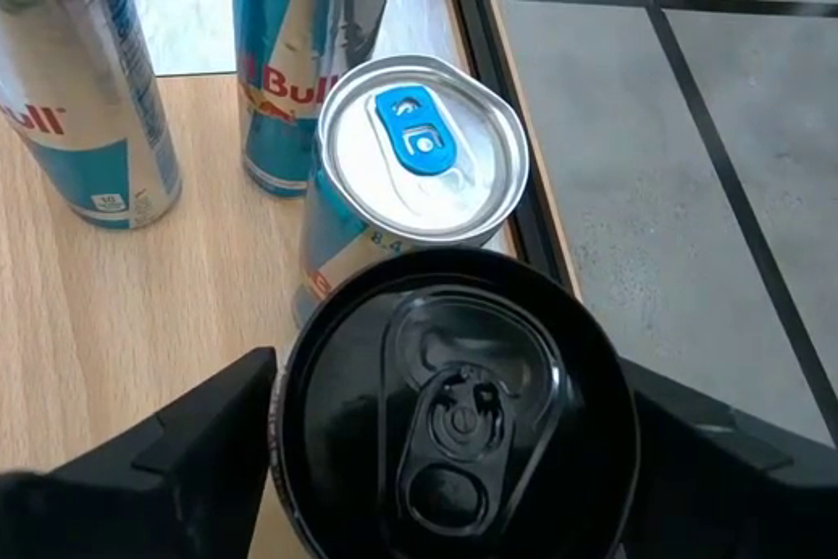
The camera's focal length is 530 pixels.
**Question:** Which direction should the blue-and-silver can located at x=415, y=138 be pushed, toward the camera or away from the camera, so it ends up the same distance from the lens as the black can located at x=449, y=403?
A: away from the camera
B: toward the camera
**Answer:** B

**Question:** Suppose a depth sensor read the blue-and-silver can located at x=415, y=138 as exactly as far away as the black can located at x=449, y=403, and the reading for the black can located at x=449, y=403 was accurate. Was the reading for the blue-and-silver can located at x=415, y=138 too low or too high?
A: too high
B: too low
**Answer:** B

